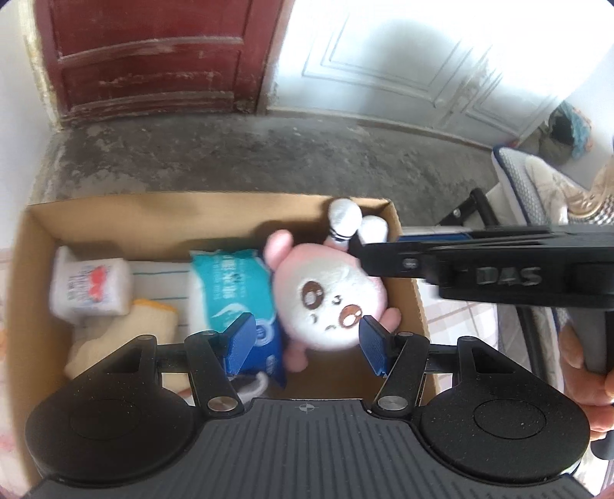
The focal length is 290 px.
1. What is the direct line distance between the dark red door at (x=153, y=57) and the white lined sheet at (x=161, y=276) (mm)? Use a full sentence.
The distance of the dark red door at (x=153, y=57) from the white lined sheet at (x=161, y=276) is about 845 millimeters.
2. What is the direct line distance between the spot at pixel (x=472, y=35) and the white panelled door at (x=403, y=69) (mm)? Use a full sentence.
The distance of the spot at pixel (x=472, y=35) from the white panelled door at (x=403, y=69) is about 349 millimeters.
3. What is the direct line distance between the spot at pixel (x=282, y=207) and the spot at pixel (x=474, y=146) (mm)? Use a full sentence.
The distance of the spot at pixel (x=282, y=207) from the spot at pixel (x=474, y=146) is about 1658 millimeters.
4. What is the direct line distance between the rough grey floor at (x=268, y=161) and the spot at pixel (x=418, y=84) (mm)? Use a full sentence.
The distance of the rough grey floor at (x=268, y=161) from the spot at pixel (x=418, y=84) is about 728 millimeters.
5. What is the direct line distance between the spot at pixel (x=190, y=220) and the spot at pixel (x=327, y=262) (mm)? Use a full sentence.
The distance of the spot at pixel (x=190, y=220) from the spot at pixel (x=327, y=262) is about 117 millimeters.
